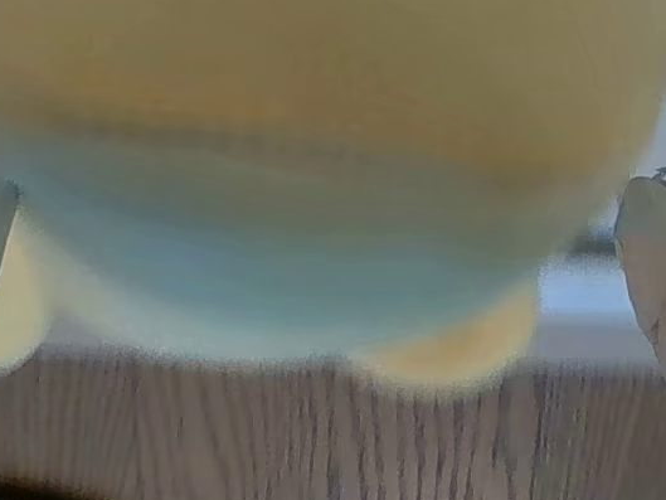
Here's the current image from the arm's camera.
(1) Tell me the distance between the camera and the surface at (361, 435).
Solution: 25.3 cm
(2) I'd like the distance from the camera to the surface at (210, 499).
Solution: 25.6 cm
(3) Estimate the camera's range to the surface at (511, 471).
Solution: 26.1 cm
